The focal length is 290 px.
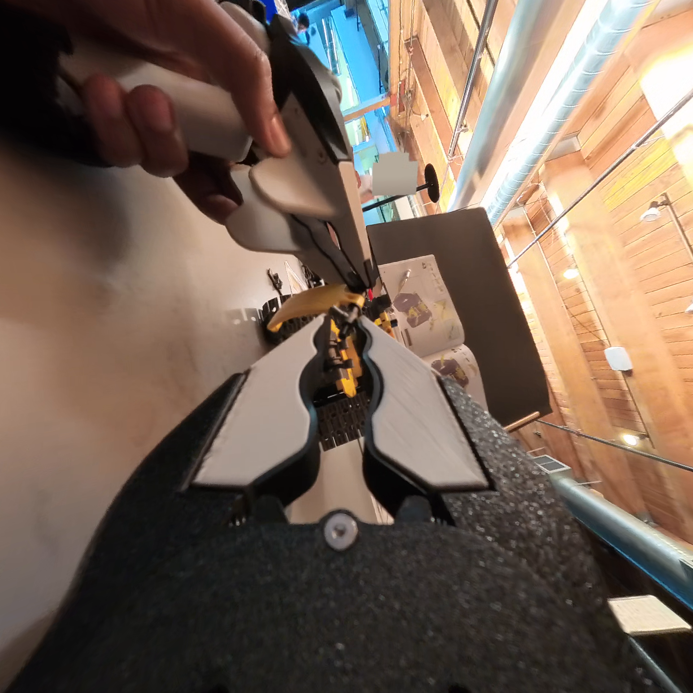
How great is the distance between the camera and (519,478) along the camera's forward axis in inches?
2.56

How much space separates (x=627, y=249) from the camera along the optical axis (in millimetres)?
2908

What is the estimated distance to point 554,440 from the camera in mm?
4962

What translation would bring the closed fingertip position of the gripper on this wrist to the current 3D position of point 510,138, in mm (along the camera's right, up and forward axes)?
(1875, 2374, 3179)

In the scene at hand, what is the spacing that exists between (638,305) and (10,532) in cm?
411.8

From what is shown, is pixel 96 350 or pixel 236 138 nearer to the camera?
pixel 96 350

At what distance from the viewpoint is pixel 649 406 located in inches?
110.69

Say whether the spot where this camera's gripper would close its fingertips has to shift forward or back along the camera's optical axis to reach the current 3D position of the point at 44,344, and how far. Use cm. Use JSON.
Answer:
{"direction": "back", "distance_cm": 5.4}

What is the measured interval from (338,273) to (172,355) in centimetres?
10.2

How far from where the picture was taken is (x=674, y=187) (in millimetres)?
2362

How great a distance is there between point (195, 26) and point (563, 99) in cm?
320.7

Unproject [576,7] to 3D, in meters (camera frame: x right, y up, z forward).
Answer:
(1.648, 2.431, 2.082)

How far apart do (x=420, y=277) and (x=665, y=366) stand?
12.084 feet

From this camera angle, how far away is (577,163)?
10.164 feet

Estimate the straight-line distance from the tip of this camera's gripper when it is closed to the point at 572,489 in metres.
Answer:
5.171

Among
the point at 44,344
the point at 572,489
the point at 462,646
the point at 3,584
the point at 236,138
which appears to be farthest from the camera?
the point at 572,489

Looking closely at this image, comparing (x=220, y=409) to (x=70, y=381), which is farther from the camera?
(x=70, y=381)

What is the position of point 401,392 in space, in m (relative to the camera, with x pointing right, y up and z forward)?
(0.017, -0.014, 0.089)

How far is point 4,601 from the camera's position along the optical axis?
0.072m

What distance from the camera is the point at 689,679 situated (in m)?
3.477

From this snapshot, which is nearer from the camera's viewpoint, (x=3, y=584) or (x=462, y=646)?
(x=462, y=646)

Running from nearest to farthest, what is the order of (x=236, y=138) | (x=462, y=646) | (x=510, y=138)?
1. (x=462, y=646)
2. (x=236, y=138)
3. (x=510, y=138)

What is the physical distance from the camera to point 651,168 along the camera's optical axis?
247.7 cm

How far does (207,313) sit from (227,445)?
15.2 cm

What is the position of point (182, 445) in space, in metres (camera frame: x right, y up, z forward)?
(-0.040, -0.024, 0.072)

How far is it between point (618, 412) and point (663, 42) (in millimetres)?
3658

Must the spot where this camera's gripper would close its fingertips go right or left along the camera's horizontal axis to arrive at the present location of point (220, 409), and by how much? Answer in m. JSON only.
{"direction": "left", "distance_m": 0.036}
